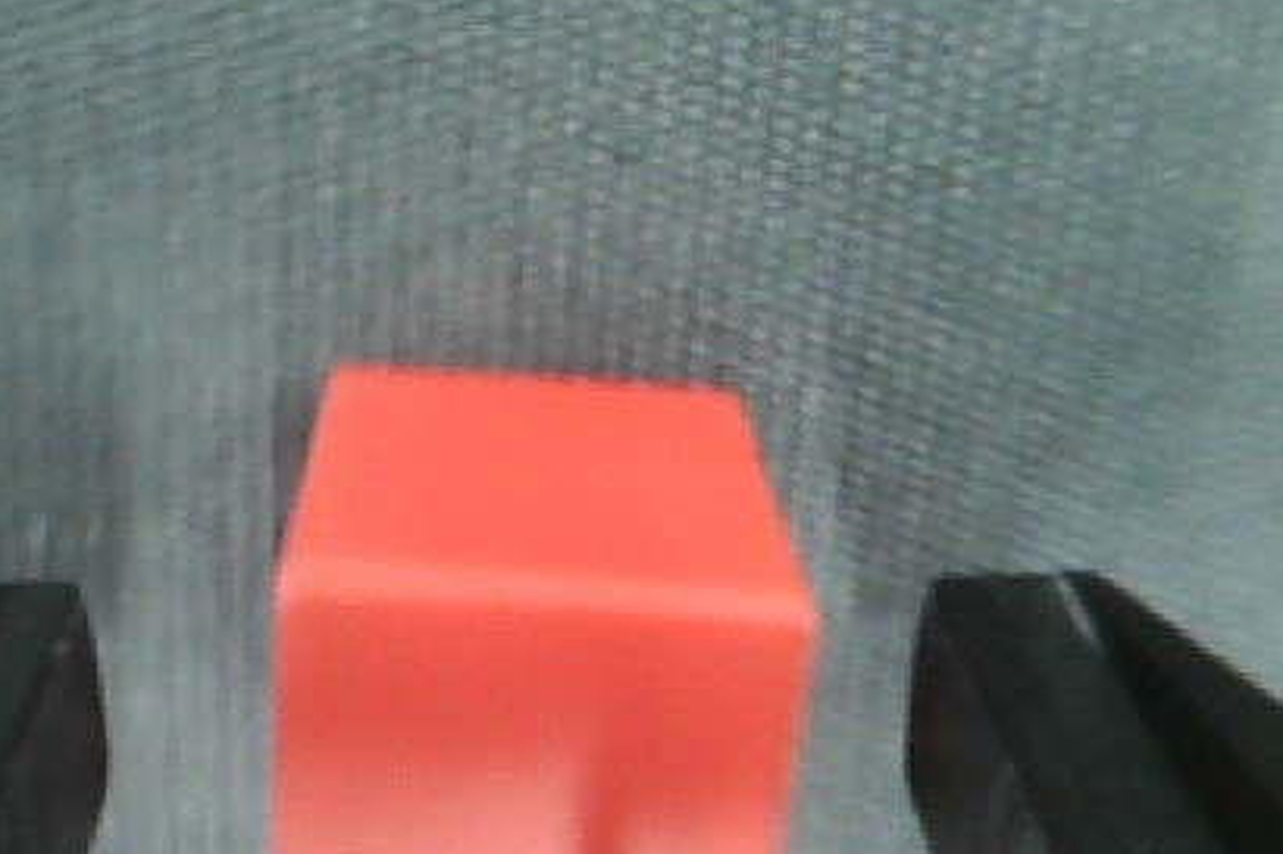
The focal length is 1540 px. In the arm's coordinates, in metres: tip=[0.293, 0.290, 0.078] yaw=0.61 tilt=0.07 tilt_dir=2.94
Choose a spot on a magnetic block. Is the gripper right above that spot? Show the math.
Magnetic block: at (555, 624)
Going straight down, the gripper lands at: (489, 644)
Gap right in the picture ≈ 0.005 m
Gap up in the picture ≈ 0.014 m
Picture right, in the arm's axes = (cos(yaw), sin(yaw)) = (cos(0.61), sin(0.61)) = (0.820, 0.573)
Picture up, in the arm's axes = (-sin(yaw), cos(yaw)) = (-0.573, 0.820)
Move = gap right × picture right + gap up × picture up = 0.005 × (0.820, 0.573) + 0.014 × (-0.573, 0.820) = (-0.004, 0.014) m
Target = tip + move = (0.293, 0.290) + (-0.004, 0.014) = (0.289, 0.304) m
Length of the move = √((-0.004)² + 0.014²) = 0.015 m
Lined up (within 0.02 m)? 0.015 < 0.02, so yes
